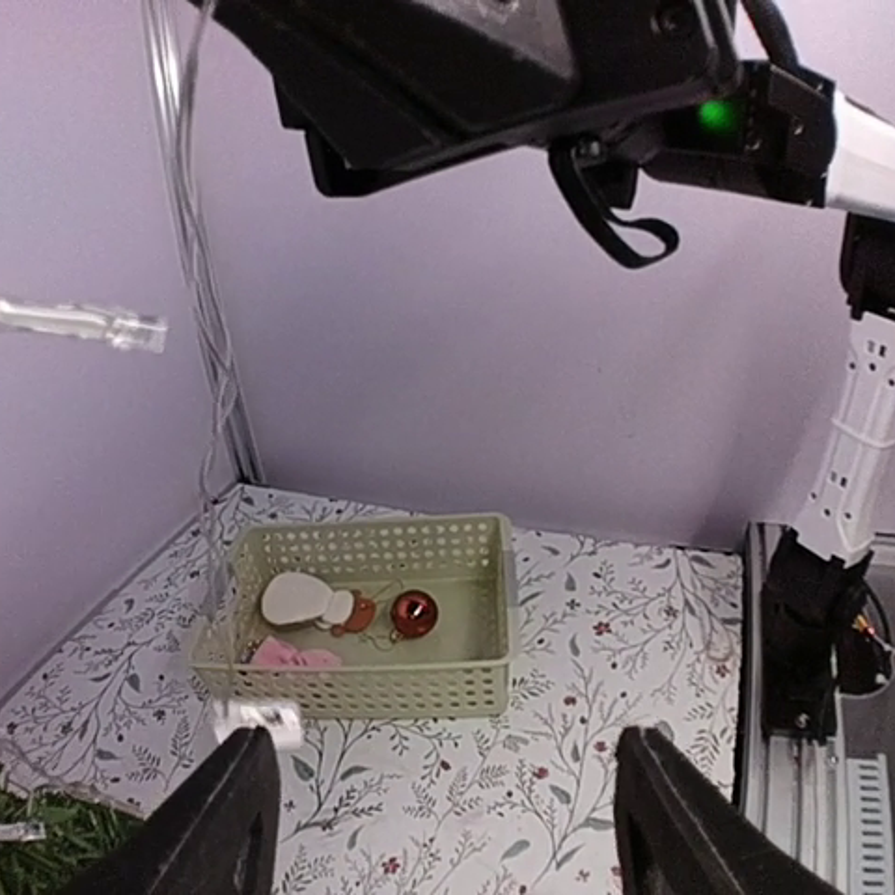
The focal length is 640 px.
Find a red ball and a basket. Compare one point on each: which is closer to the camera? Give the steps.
Red ball: at (414, 610), depth ≈ 60.6 cm
Basket: at (446, 672), depth ≈ 48.8 cm
Comparison: 48.8 < 60.6
Closer to the camera: basket
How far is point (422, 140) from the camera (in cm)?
10.2
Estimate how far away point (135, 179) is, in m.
0.701
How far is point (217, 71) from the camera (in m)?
0.681
